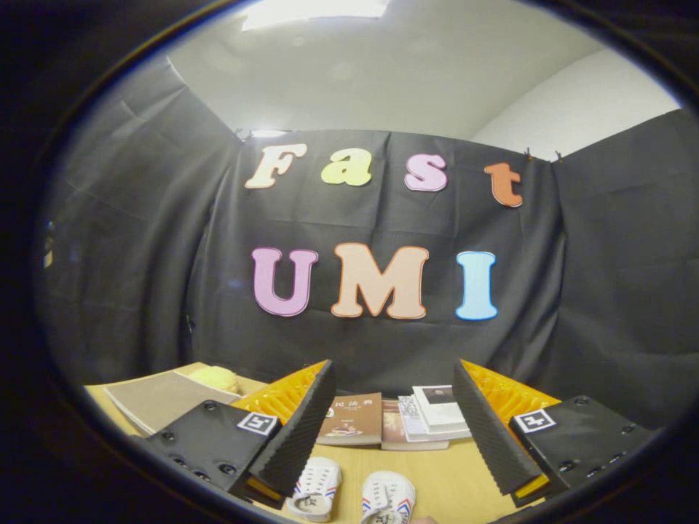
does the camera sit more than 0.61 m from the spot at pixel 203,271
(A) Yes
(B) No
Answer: (A)
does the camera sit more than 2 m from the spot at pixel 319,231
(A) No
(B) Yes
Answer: (A)
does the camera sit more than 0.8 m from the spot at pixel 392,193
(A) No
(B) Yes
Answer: (B)
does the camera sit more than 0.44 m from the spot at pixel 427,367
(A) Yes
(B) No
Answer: (A)
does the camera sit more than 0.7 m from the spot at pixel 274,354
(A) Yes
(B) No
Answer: (A)
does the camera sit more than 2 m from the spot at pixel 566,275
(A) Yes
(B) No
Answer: (B)
